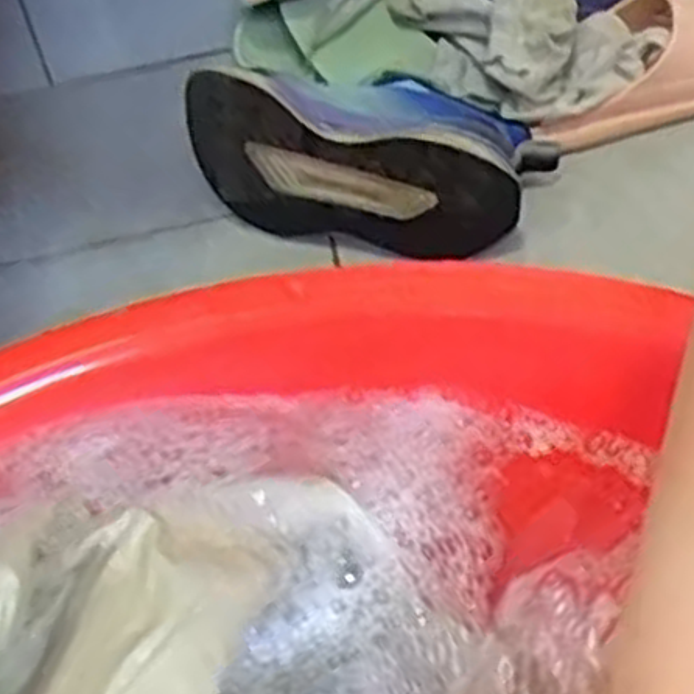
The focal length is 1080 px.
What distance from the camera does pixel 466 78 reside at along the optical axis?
0.76 meters

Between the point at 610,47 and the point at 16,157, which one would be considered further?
the point at 16,157

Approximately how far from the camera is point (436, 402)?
0.42 meters

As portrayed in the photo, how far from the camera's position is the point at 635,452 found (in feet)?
1.27

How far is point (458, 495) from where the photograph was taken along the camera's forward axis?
1.268ft

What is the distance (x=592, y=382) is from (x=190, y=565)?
15.3 cm

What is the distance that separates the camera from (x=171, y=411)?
42.2 cm

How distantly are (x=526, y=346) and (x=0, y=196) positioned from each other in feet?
1.96

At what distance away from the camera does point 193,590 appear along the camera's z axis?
1.116 ft

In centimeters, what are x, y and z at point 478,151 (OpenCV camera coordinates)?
(7.8, -11.6, 63.6)

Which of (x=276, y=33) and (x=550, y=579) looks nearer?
(x=550, y=579)

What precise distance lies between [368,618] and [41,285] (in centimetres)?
47.8

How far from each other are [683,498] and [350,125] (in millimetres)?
429

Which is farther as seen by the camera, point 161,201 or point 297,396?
point 161,201

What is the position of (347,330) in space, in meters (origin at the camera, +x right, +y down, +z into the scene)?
(0.001, -0.007, 0.418)

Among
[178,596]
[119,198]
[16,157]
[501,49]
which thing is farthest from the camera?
[16,157]

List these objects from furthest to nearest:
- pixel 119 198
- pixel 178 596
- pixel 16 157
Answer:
pixel 16 157
pixel 119 198
pixel 178 596

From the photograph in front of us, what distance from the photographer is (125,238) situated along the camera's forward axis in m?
0.79

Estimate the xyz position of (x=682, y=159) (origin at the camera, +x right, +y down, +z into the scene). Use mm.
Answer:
(238, -133, 745)

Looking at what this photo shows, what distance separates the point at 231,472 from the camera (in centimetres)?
40.3

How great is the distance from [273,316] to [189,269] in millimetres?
335

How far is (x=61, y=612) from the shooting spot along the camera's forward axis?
362 millimetres

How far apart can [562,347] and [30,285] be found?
0.48 m
